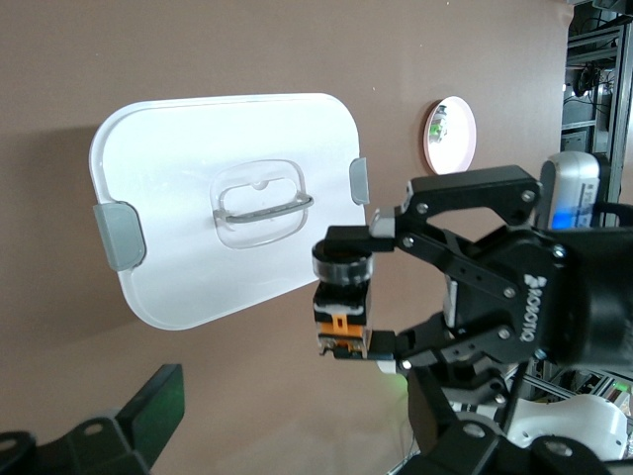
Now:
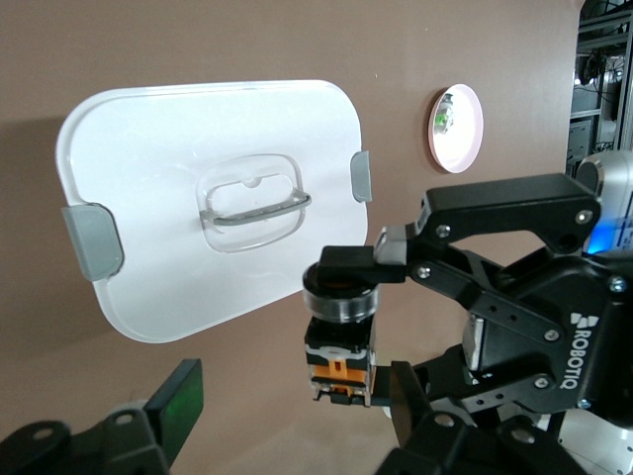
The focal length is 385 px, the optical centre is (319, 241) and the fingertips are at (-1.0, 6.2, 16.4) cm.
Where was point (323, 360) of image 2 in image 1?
[328, 316]
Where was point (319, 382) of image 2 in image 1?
[325, 338]
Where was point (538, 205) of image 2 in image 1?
[493, 187]
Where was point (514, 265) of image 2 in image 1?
[482, 240]
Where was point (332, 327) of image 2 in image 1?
[336, 289]
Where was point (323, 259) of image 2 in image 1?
[329, 235]
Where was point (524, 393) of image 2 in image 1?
[491, 344]
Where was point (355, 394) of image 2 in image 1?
[354, 349]
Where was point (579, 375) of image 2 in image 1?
[535, 329]
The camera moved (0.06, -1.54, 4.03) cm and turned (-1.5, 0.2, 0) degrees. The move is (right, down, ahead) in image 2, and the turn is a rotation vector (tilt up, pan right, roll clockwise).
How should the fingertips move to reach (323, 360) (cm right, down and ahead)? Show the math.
Same point in image 1: (328, 316)
Lens distortion: small
Corrected for the turn = (328, 316) rotated by (1.5, -0.2, 0) degrees = (327, 306)
Shift in y = 306 - 360 = -54 px
Pixels from centre = 306 - 241 = 65 px
Depth = (focal length × move down - pixels from centre × move ahead) / shift = (385 × (-1.54) - 65 × 4.03) / (-54) = (-592.9 - 261.95) / (-54) = -854.85 / (-54) = 15.8 cm
Right of the camera = (x - centre x) × depth / focal length = (323 - 319) × 15.8 / 385 = 0.2 cm
Down from the camera = (y - centre y) × depth / focal length = (360 - 241) × 15.8 / 385 = 4.9 cm
From the fingertips = (right, down, depth) - fingertips = (0.2, 4.9, 15.8) - (-1.0, 6.2, 16.4) = (1.2, -1.3, -0.6) cm
Between the fingers? maybe
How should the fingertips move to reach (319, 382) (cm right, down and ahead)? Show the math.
Same point in image 1: (325, 338)
Lens distortion: small
Corrected for the turn = (325, 338) rotated by (1.5, -0.2, 0) degrees = (324, 327)
Shift in y = 327 - 382 = -55 px
Pixels from centre = 327 - 241 = 86 px
Depth = (focal length × move down - pixels from centre × move ahead) / shift = (385 × (-1.54) - 86 × 4.03) / (-55) = (-592.9 - 346.58) / (-55) = -939.48 / (-55) = 17.1 cm
Right of the camera = (x - centre x) × depth / focal length = (319 - 319) × 17.1 / 385 = 0.0 cm
Down from the camera = (y - centre y) × depth / focal length = (382 - 241) × 17.1 / 385 = 6.3 cm
From the fingertips = (right, down, depth) - fingertips = (0.0, 6.3, 17.1) - (-1.0, 6.2, 16.4) = (1.0, 0.1, 0.7) cm
Between the fingers? maybe
